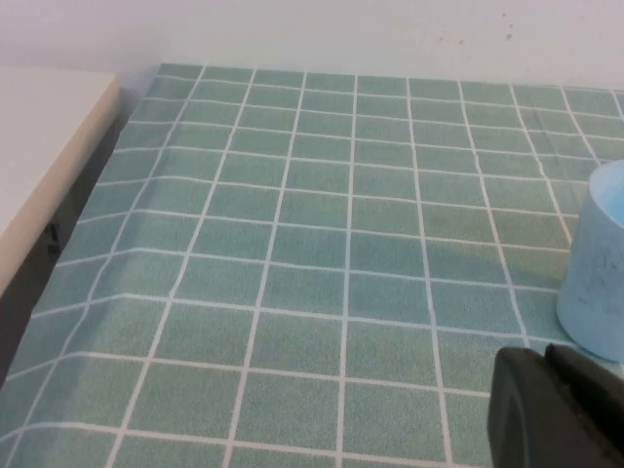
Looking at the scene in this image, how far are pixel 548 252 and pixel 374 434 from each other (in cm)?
18.1

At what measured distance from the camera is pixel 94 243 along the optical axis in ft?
1.182

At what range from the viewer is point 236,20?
1.761 ft

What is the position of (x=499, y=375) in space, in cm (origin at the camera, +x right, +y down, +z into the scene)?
(3.5, 2.6, 11.2)

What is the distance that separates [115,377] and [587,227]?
238mm

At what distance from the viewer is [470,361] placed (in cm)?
30.4

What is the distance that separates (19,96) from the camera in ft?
1.615

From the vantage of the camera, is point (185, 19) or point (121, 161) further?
point (185, 19)

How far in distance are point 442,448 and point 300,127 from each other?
295 mm

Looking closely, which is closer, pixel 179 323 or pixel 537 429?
pixel 537 429

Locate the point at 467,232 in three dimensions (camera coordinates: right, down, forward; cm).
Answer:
(10.0, -0.5, 38.8)

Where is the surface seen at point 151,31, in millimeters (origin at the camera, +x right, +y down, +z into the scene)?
(-148, -190, 545)

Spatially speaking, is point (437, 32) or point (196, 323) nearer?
point (196, 323)

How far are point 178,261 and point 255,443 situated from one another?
5.06 inches

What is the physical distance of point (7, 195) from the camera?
0.389 meters

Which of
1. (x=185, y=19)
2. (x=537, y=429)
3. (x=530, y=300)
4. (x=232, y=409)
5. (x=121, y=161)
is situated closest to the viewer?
(x=537, y=429)

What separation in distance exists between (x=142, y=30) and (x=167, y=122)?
122 millimetres

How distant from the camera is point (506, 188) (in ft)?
1.414

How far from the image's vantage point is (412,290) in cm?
34.2

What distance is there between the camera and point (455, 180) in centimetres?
43.5

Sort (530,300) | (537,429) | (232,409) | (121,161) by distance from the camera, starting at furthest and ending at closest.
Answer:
(121,161) > (530,300) > (232,409) > (537,429)

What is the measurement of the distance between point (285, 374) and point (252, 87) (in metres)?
0.320

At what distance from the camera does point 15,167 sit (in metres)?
0.414
